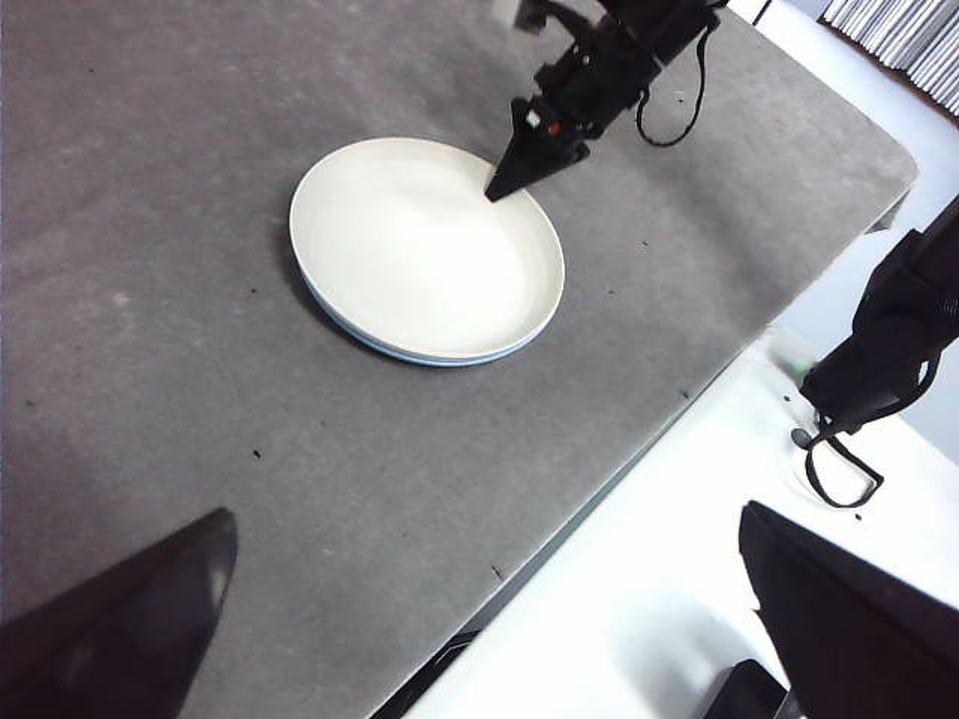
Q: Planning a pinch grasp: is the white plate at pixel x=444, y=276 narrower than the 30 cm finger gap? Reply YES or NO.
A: YES
